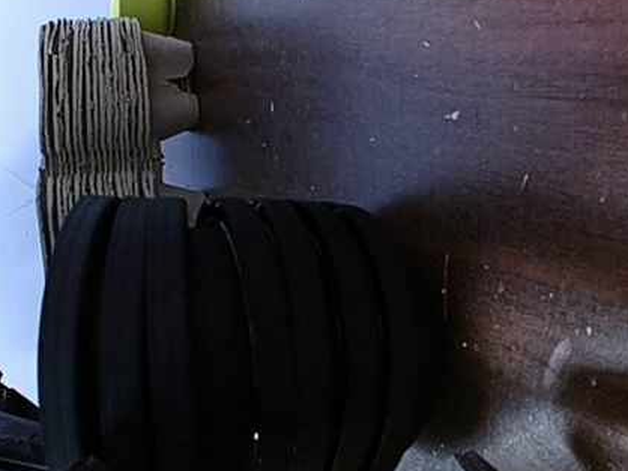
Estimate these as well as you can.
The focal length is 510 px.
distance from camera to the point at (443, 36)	12cm
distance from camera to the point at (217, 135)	31cm
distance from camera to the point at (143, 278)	11cm
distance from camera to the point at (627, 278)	8cm
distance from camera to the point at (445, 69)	12cm
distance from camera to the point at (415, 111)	13cm
